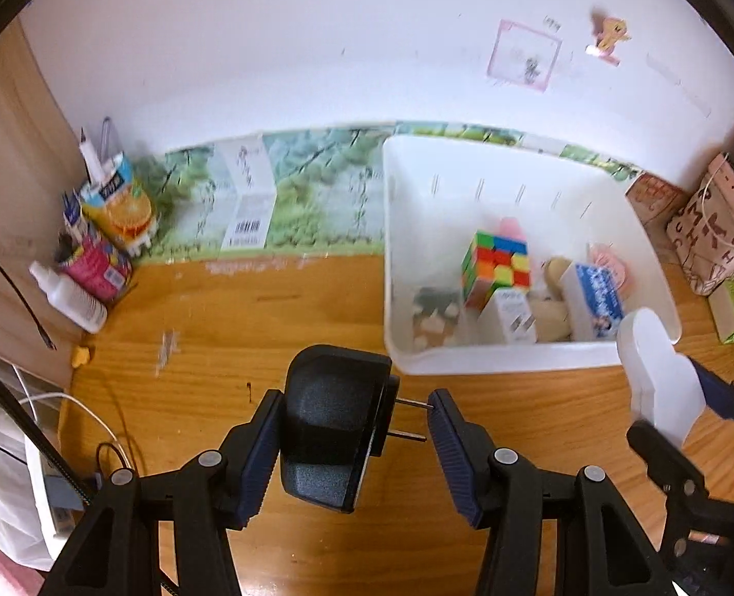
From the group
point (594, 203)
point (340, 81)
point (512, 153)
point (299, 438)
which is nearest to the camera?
point (299, 438)

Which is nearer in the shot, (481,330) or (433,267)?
(481,330)

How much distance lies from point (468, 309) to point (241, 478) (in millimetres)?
268

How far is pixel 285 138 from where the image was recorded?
0.322m

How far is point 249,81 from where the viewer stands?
255 mm

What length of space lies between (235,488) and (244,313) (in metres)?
0.268

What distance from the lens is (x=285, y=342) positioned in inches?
11.67

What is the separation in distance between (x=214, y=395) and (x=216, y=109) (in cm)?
30.8

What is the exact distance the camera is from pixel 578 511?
52 mm

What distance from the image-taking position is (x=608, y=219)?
31.9 cm

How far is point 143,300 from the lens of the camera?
324mm

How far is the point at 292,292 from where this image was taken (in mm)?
324

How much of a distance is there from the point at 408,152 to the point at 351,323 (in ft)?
0.666

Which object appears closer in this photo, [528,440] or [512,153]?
[528,440]

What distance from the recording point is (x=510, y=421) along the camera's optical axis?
0.255 metres

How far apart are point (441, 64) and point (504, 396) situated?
0.329m

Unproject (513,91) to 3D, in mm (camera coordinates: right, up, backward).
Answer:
(159, 225, -259)

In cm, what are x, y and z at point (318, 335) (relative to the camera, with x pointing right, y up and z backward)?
(-4.6, -3.6, -29.9)

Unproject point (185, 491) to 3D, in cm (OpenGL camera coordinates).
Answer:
(-4.4, -4.6, -5.6)

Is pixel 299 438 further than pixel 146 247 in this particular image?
No

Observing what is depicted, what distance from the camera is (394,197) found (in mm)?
371

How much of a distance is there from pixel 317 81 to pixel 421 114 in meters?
0.115

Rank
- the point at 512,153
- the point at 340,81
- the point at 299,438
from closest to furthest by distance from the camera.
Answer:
the point at 299,438, the point at 340,81, the point at 512,153
